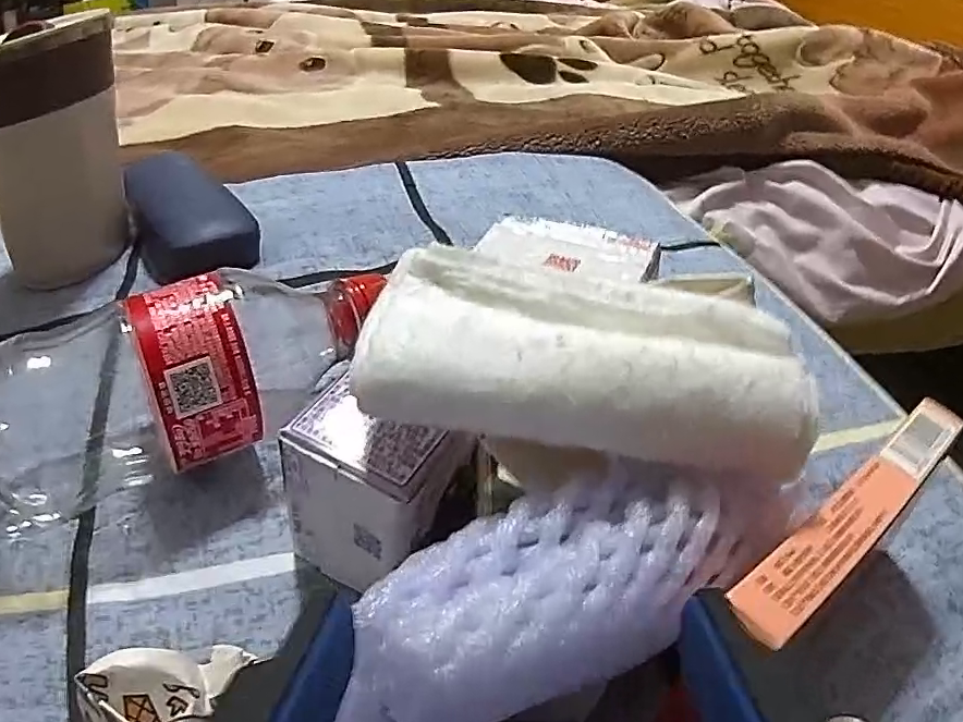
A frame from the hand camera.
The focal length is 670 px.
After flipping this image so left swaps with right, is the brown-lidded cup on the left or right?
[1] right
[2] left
[1] right
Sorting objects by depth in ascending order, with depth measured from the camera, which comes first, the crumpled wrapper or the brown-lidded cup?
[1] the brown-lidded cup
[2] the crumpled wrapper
[2] the crumpled wrapper
